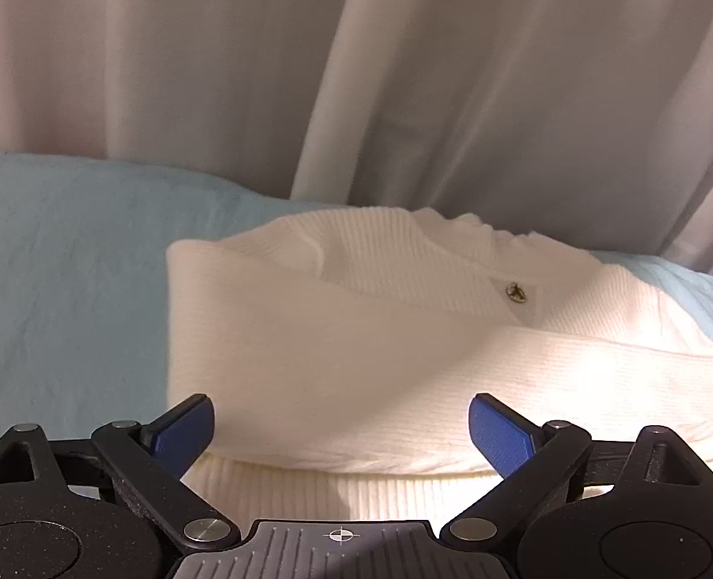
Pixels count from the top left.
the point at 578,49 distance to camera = 34.6 cm
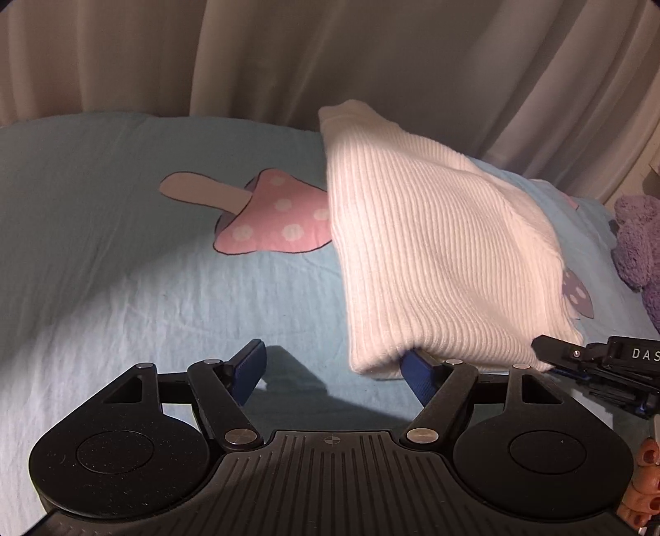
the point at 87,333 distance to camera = 13.4 cm
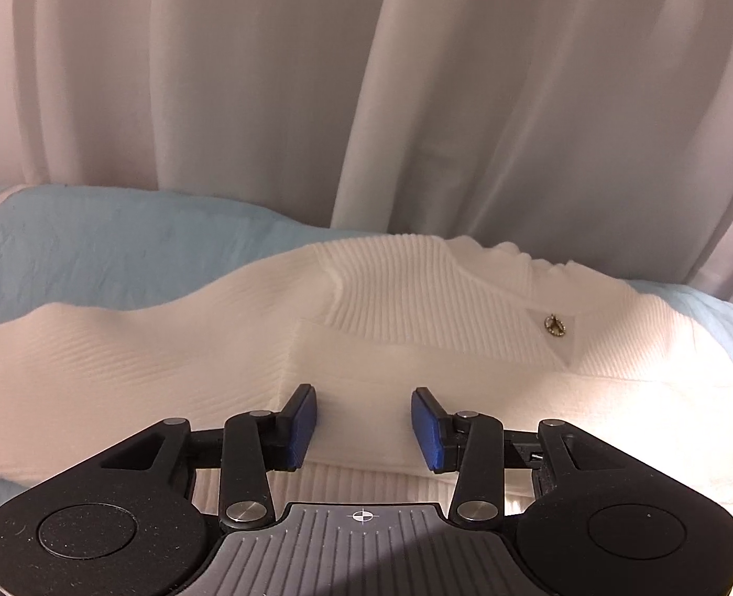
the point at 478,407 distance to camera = 18.7 cm
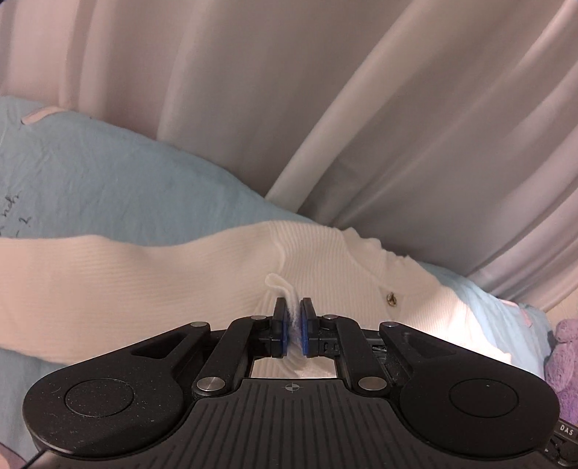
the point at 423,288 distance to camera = 34.2 cm
